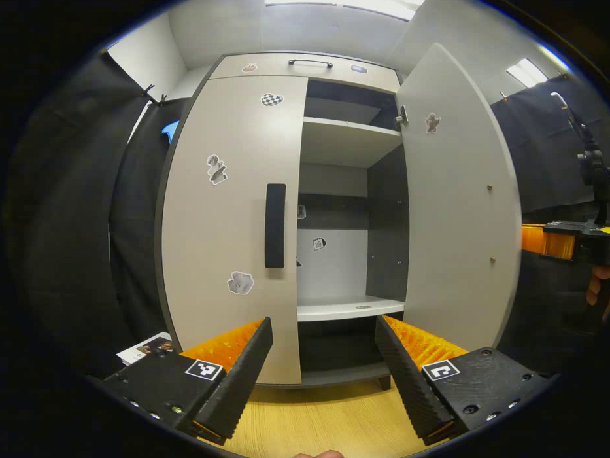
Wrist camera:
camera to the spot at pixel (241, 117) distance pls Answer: around 0.344 meters
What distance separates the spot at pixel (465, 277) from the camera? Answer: around 0.227 meters
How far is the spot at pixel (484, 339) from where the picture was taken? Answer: around 0.160 meters
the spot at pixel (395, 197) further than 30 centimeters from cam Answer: yes
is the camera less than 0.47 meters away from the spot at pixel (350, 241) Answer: no
